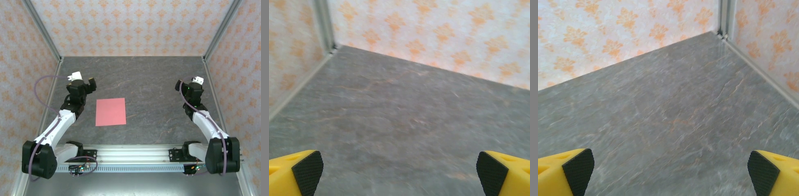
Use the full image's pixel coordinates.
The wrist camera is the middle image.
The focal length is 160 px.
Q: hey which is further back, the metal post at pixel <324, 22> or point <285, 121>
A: metal post at pixel <324, 22>
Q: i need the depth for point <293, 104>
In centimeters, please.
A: 35.4
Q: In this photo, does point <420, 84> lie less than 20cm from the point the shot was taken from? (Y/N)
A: N
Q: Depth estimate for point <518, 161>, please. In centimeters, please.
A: 7.5
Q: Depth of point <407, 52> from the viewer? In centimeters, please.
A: 51.1
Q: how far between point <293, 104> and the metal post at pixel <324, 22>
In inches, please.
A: 11.0
